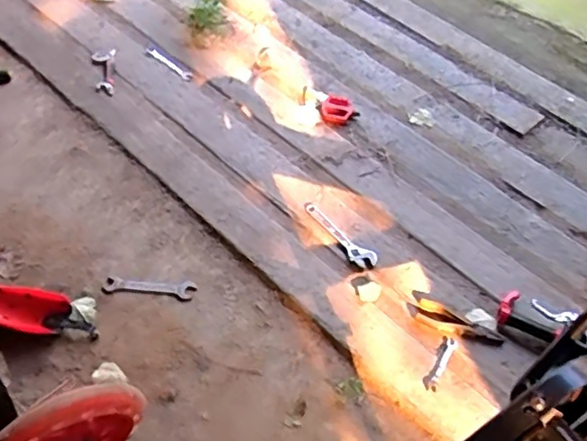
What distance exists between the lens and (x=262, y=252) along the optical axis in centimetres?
122.3

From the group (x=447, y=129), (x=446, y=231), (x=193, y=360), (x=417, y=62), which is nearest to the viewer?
(x=193, y=360)

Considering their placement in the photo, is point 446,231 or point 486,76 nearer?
point 446,231

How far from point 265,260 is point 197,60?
66.6cm

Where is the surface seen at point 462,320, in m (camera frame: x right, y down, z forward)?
(0.319, 0.190, 1.137)

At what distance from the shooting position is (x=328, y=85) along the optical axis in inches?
61.06

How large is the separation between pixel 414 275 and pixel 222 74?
0.751 metres

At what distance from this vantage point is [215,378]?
108.5cm

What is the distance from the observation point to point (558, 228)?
129.9 cm

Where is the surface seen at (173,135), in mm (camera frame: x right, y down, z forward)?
(-283, -201, 1418)

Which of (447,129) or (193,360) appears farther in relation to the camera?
(447,129)

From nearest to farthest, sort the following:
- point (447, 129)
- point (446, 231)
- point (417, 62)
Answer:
1. point (446, 231)
2. point (447, 129)
3. point (417, 62)

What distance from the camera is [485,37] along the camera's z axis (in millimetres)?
1762

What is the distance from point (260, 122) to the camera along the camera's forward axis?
147.2 cm

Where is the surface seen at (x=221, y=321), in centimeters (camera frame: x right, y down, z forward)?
(-13.9, 19.5, 116.1)

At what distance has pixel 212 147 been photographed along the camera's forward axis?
1.415 m

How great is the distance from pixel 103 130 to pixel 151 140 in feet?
0.377

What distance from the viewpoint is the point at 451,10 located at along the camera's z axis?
182.5 centimetres

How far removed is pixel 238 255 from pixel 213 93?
499 millimetres

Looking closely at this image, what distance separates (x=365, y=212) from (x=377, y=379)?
1.241 feet

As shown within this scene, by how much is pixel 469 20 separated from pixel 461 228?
0.825 meters

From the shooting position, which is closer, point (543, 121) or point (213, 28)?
point (543, 121)

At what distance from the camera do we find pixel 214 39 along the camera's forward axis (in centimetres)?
164.0
